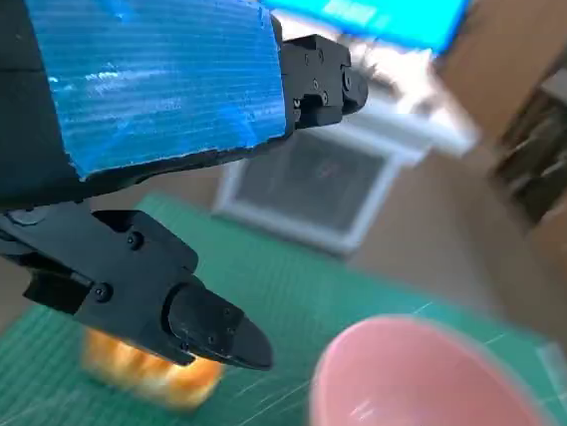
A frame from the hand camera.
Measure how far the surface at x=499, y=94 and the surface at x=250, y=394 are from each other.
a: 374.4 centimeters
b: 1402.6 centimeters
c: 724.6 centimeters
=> a
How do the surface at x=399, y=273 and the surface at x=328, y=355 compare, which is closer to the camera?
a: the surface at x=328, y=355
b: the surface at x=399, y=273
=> a
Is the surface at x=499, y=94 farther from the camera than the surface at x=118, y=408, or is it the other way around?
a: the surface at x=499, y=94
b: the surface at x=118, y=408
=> a
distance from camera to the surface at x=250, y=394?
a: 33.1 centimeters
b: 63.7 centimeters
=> a
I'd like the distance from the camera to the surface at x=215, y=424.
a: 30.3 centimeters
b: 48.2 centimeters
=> a
